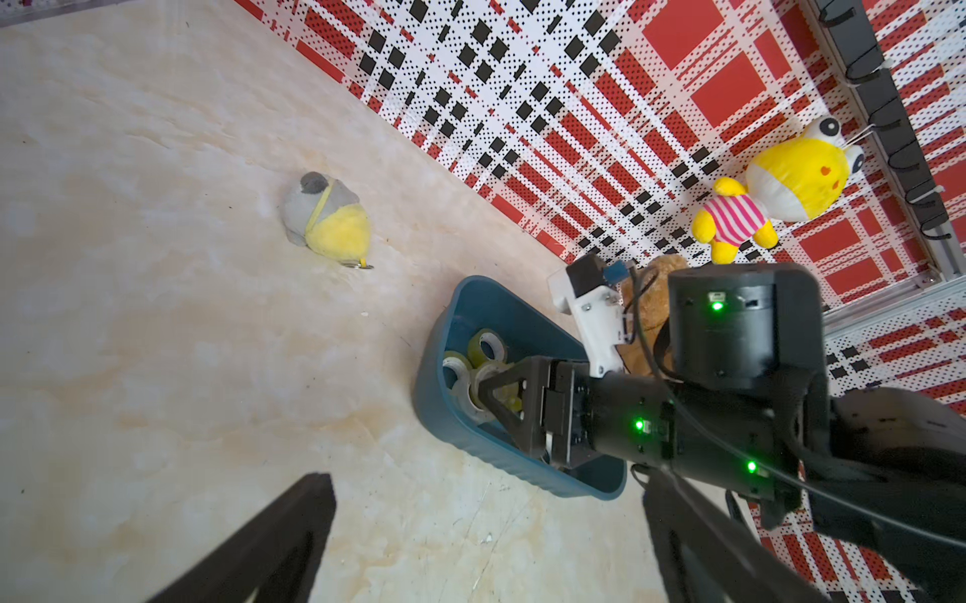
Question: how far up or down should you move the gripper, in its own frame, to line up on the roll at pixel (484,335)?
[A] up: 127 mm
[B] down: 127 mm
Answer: [B] down: 127 mm

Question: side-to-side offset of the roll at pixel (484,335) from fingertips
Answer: Left: 3 mm.

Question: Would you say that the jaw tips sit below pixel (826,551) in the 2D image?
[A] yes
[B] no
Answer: [B] no

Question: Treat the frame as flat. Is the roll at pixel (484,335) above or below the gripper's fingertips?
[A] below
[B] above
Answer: [B] above

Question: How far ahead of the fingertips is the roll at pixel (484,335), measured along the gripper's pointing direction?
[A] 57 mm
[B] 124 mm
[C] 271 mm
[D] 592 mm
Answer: [C] 271 mm

